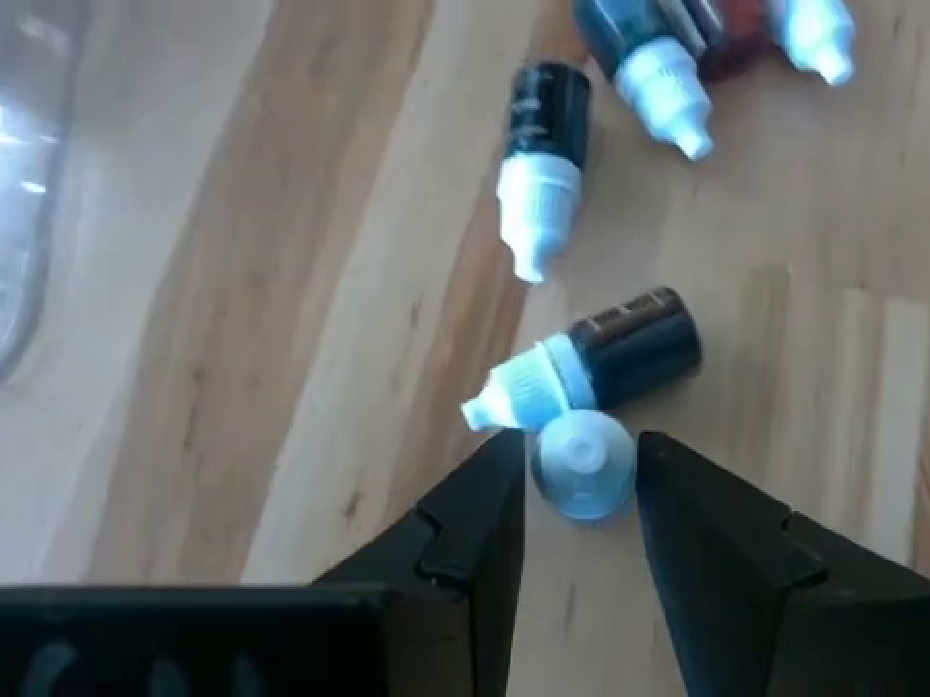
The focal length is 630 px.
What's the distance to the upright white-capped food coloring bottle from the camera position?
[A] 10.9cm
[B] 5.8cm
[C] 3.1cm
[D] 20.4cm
[A]
